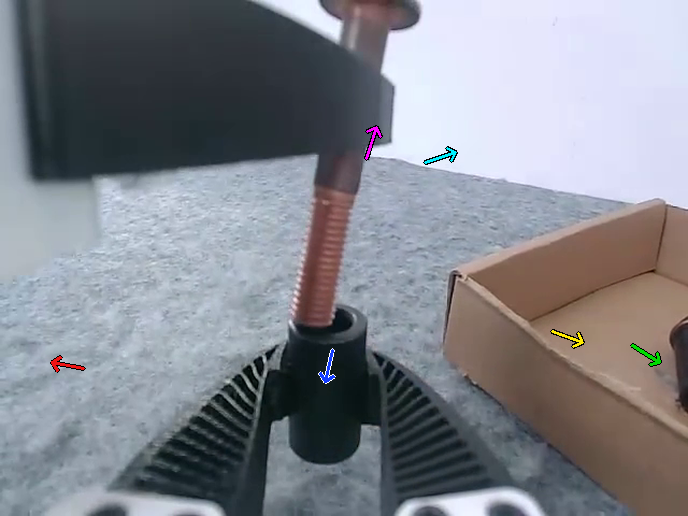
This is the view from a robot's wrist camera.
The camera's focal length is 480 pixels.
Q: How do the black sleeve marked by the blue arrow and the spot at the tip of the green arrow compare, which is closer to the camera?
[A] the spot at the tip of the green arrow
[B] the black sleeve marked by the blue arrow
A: [B]
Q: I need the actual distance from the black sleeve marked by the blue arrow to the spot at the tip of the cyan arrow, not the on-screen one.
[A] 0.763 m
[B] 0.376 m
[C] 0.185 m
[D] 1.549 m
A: [B]
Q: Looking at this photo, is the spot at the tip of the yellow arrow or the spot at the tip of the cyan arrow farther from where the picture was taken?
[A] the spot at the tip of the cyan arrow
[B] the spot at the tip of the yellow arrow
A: [A]
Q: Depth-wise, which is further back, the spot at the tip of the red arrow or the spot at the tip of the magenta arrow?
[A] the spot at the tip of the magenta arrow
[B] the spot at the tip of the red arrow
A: [B]
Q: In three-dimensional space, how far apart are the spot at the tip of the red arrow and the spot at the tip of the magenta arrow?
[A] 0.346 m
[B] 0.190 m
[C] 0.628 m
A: [B]
